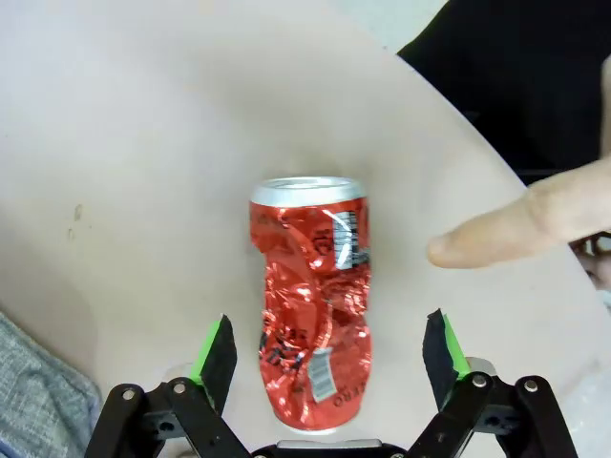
What is the distance between the camera and the crushed red can near x=311, y=305?
14.8 centimetres.
The surface at x=214, y=90 — depth?
15.8 centimetres.
How far from the camera would you say the surface at x=506, y=420 is?
8.3 centimetres.
Identify the one closer to the camera: the surface at x=296, y=405 or the surface at x=263, y=416.
The surface at x=296, y=405.
what's the real distance the surface at x=299, y=348 to the surface at x=506, y=420
9.9 centimetres.
How much distance separates the camera from the surface at x=172, y=144?
16.1 centimetres.
I'd like the distance from the camera to the surface at x=230, y=159.
16.8 centimetres.
